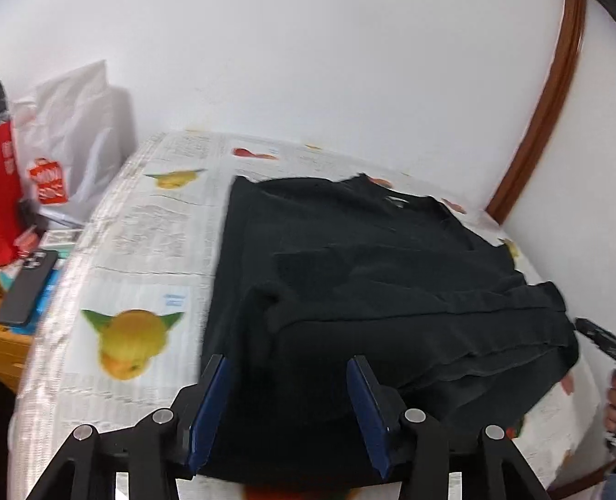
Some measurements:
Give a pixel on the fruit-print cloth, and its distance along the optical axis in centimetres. 137,255, 23.8 cm
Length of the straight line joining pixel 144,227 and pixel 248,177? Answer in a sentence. It comes to 18.6 cm.
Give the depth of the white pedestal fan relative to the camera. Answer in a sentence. There isn't a white pedestal fan in this view.
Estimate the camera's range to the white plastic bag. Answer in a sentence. Its depth is about 33.6 cm.
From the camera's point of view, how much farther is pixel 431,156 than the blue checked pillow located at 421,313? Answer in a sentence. I can't see the blue checked pillow here.
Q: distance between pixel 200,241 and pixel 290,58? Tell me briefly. approx 41.5 cm
